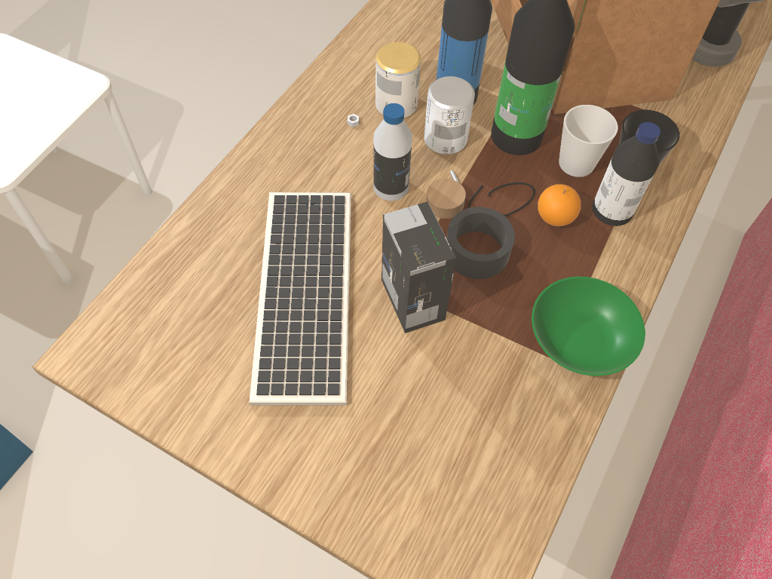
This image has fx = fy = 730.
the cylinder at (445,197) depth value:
1.14 m.
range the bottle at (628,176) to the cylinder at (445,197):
0.27 m.
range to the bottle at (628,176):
1.06 m.
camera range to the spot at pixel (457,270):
1.10 m.
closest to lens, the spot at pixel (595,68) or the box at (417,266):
The box at (417,266).
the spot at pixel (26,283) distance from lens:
2.15 m.
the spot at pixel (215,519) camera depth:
1.81 m.
